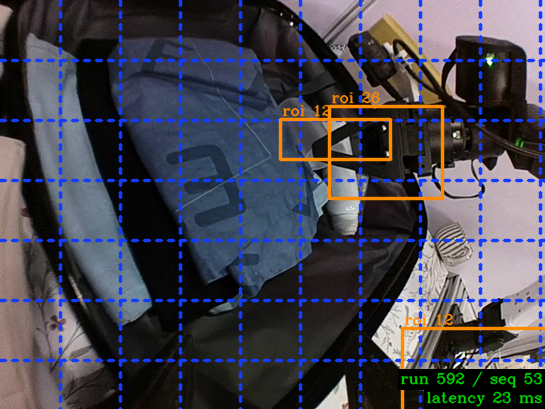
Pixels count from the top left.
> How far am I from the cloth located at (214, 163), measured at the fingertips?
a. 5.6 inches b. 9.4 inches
a. 5.6 inches
